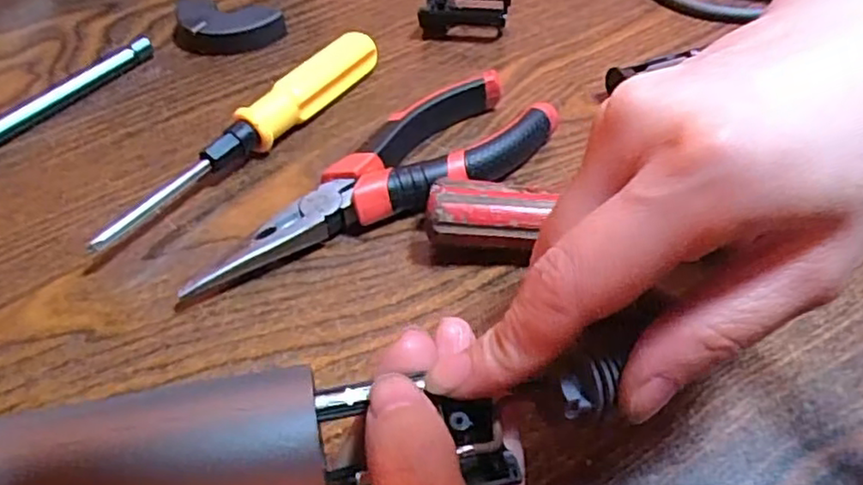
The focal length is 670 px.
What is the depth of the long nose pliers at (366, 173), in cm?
25.8
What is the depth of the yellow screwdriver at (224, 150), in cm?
28.4
